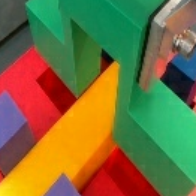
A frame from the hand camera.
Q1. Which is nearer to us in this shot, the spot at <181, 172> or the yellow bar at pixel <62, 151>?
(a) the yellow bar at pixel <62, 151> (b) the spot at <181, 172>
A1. b

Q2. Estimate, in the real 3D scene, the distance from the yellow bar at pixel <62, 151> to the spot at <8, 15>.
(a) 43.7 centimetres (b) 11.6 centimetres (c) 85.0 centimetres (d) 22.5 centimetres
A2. d

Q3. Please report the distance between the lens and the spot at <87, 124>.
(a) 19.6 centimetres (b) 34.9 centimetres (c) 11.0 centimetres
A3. a

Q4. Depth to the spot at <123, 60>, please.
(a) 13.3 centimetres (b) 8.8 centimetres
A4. a

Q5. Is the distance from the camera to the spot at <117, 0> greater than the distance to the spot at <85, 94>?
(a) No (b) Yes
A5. a

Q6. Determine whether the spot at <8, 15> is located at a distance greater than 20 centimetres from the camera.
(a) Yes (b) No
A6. a

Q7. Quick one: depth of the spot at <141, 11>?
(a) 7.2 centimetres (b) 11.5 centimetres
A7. b

